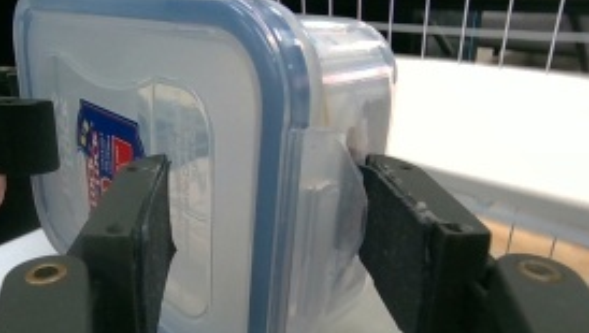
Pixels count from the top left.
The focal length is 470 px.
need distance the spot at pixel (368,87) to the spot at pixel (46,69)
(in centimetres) 12cm
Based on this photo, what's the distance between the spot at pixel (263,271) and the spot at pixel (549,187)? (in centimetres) 13cm
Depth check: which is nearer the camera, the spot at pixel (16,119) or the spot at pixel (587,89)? the spot at pixel (16,119)
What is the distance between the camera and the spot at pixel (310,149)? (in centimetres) 8cm
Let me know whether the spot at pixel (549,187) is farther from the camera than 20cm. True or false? false
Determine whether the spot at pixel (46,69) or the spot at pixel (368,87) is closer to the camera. the spot at pixel (368,87)
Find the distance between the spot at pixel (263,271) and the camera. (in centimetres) 9cm
